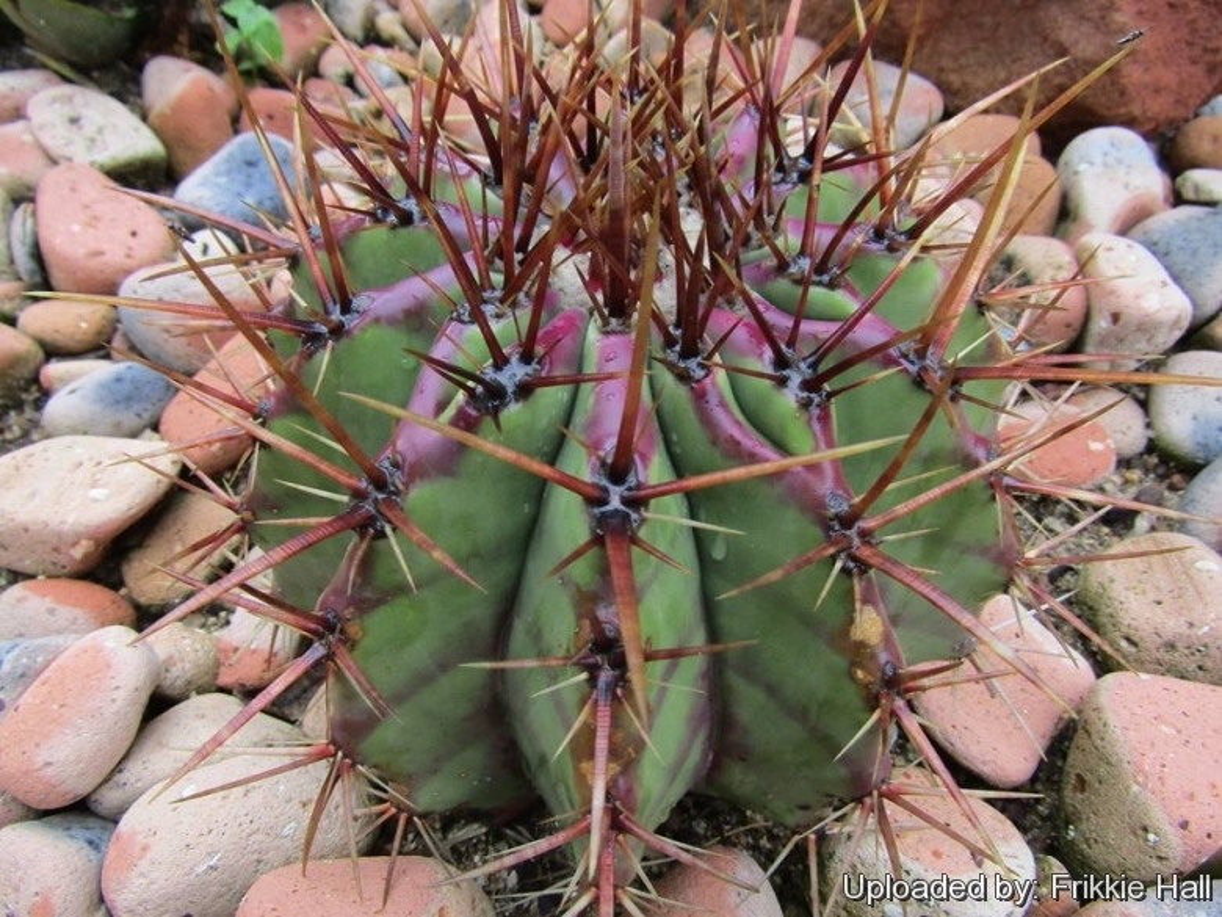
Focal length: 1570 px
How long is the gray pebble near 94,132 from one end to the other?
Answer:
4.5 centimeters or so.
